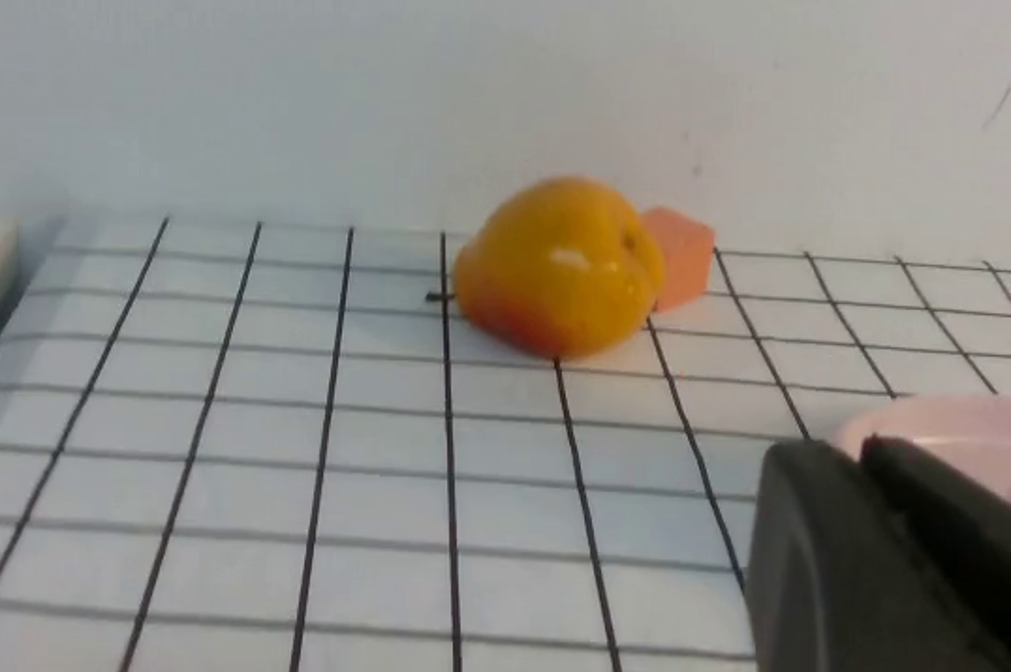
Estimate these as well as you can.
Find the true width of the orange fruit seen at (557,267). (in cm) approx. 7.8 centimetres
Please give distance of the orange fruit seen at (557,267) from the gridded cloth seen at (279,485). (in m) approx. 0.145 metres
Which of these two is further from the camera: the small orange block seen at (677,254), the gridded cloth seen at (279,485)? the small orange block
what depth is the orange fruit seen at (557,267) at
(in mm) approx. 471 millimetres
